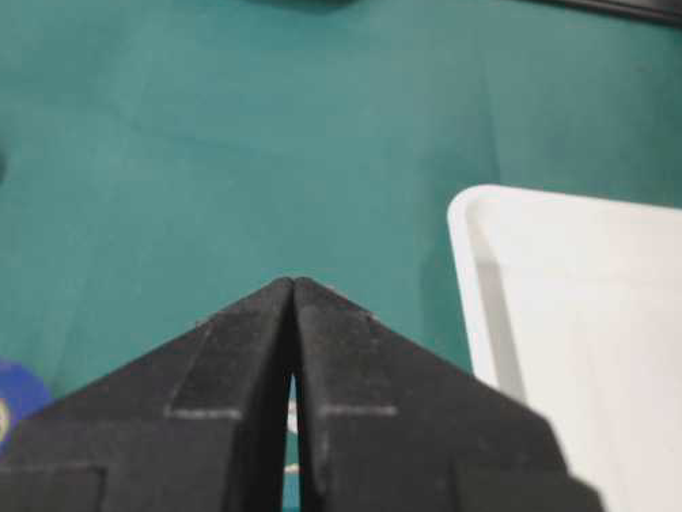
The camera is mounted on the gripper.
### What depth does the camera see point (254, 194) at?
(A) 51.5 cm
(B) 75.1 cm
A

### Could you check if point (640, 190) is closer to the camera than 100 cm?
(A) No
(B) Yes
B

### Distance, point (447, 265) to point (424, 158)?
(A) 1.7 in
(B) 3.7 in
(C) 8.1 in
B

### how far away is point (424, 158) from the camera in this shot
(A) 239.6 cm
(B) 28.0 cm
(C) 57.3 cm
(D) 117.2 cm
C

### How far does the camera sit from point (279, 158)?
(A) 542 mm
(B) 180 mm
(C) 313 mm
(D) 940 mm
A

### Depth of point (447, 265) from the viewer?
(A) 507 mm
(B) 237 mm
A

